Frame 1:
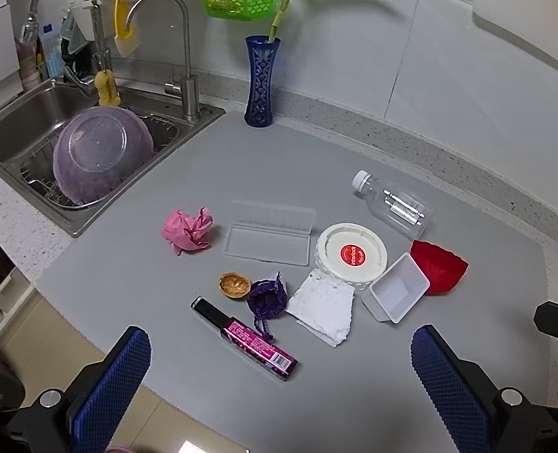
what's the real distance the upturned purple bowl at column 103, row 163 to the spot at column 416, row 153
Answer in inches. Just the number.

22.2

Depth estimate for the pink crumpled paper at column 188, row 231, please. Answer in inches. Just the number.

14.1

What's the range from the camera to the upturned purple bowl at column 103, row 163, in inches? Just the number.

18.4

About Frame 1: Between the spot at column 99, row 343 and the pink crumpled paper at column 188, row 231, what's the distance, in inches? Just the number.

6.7

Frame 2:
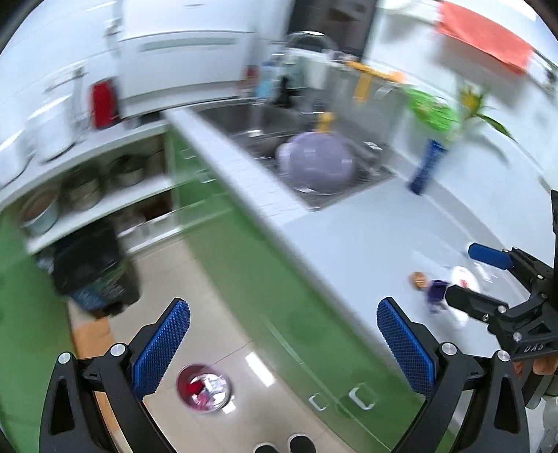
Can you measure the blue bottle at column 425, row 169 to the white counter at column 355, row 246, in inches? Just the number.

15.3

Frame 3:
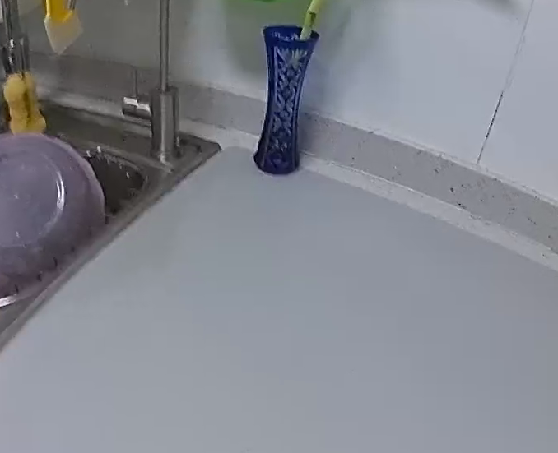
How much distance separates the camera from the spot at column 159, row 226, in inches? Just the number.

20.6

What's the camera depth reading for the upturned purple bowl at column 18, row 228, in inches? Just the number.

18.6

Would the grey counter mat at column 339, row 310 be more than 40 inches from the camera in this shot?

No

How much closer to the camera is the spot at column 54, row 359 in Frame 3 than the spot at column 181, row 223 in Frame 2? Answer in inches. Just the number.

34.6

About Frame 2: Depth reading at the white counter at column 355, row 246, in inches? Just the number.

15.6

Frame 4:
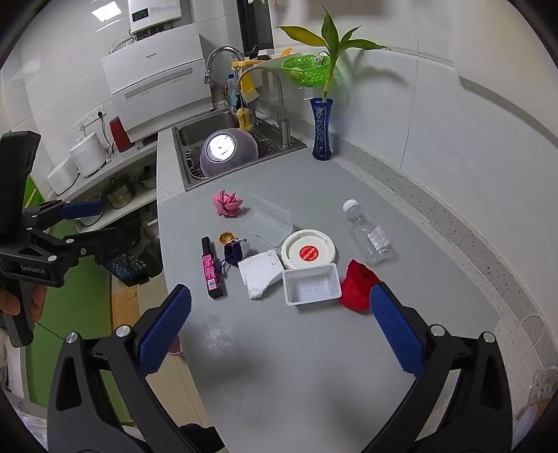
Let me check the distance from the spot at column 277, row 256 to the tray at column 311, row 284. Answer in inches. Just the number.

2.9

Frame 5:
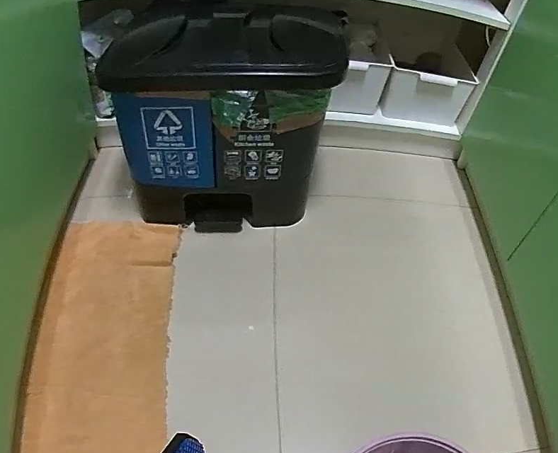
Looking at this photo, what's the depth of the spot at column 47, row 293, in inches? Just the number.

31.1

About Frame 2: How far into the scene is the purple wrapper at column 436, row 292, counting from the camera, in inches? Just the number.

12.7

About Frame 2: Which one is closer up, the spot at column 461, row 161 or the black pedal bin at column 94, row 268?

spot at column 461, row 161

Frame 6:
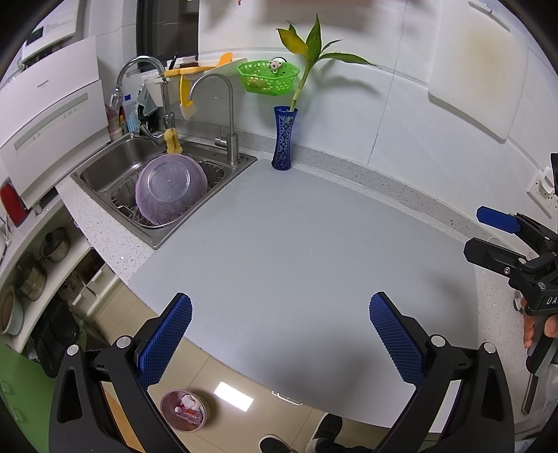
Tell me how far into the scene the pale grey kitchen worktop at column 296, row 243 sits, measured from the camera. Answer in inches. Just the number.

16.4

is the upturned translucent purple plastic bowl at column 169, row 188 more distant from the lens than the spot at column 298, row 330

Yes

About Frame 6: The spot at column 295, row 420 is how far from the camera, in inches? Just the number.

29.8

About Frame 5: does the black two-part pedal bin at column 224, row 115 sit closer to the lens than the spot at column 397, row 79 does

Yes

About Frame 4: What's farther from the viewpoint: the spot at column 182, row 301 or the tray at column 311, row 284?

tray at column 311, row 284

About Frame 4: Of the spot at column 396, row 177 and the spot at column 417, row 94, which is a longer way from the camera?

spot at column 396, row 177

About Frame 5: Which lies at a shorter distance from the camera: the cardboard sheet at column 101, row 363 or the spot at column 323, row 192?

cardboard sheet at column 101, row 363

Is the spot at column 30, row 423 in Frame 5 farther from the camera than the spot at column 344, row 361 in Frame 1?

Yes

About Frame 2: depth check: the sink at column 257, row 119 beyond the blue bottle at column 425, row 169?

Yes

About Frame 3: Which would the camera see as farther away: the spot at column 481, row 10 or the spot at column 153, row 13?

spot at column 153, row 13

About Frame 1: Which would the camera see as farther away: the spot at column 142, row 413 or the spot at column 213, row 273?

spot at column 142, row 413

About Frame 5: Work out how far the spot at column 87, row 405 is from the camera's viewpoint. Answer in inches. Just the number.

25.7

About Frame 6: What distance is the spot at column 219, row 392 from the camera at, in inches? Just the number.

32.6

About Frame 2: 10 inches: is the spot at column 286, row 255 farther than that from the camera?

Yes

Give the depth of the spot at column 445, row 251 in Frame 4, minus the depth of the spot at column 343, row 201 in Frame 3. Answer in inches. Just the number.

-9.8

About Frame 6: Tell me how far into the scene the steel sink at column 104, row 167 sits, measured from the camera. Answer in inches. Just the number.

27.4

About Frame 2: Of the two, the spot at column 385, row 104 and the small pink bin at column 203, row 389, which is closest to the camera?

spot at column 385, row 104

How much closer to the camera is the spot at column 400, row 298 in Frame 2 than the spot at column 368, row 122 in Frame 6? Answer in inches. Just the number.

4.6

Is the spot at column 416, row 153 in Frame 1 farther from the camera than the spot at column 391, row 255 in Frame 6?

Yes

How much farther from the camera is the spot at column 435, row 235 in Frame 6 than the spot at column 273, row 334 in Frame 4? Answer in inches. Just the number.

7.2

